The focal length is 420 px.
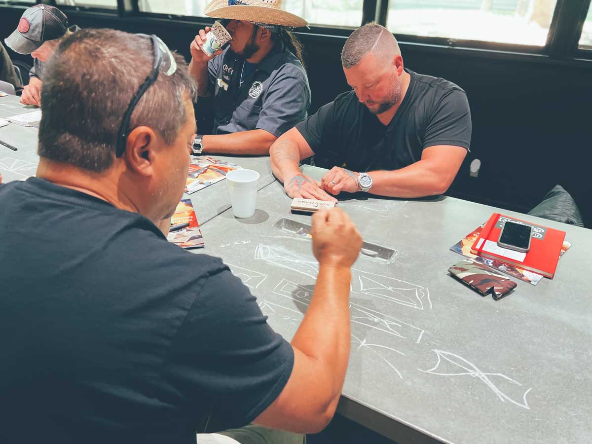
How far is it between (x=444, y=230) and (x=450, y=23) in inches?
83.9

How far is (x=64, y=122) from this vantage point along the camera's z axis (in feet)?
2.03

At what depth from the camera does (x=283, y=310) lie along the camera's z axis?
966 mm

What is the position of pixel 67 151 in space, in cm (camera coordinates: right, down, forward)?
(-34, -11, 63)

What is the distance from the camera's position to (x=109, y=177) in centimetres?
65

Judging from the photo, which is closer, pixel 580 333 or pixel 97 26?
pixel 580 333

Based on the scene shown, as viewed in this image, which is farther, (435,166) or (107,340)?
(435,166)

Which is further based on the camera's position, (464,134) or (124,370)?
(464,134)

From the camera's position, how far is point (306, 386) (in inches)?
26.3

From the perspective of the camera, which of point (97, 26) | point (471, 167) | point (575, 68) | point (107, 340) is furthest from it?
point (97, 26)

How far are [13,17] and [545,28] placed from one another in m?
5.68

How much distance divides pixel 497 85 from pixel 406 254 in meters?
2.04

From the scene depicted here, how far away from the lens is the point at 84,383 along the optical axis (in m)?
0.51

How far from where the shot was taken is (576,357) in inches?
33.4

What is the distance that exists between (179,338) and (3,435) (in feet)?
0.83

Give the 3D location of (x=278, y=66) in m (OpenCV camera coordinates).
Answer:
(-0.09, -0.81, 2.21)

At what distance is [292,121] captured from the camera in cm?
214

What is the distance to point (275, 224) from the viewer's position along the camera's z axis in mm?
1343

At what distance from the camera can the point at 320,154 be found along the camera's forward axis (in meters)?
2.14

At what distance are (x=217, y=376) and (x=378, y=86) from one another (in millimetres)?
1427

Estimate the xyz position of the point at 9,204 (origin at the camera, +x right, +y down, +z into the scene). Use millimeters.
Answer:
(-410, -25, 601)

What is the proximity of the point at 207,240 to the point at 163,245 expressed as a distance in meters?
0.63

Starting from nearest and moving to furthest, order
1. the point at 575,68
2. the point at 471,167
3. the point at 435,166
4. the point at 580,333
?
the point at 580,333, the point at 435,166, the point at 575,68, the point at 471,167
